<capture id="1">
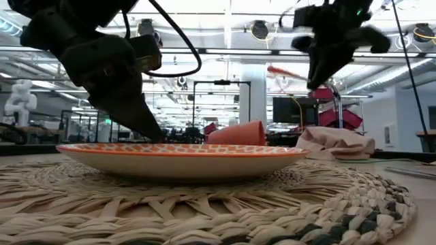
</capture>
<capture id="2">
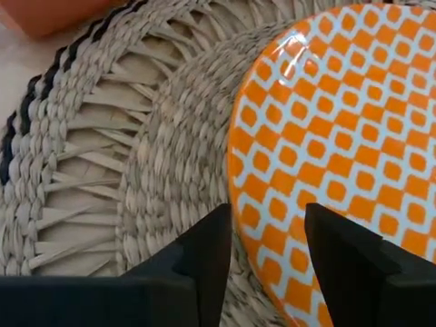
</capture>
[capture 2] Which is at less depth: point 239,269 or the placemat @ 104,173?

point 239,269

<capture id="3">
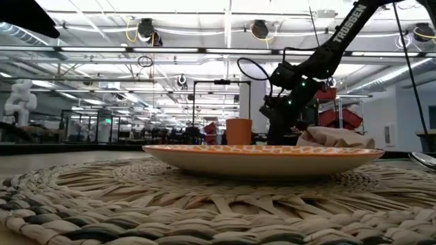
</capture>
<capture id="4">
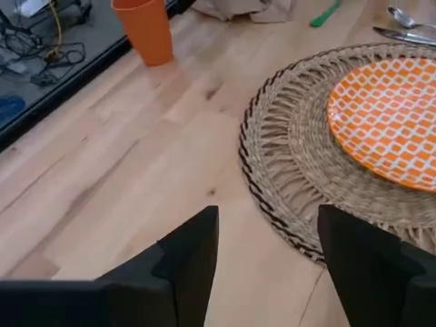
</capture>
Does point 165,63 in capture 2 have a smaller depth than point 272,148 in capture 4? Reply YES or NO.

YES

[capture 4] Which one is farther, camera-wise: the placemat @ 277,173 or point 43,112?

point 43,112

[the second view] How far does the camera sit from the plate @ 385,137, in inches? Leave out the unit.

6.0

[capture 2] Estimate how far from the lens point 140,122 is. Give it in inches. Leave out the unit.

6.5

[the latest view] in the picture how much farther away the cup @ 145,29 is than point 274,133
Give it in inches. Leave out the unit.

4.1

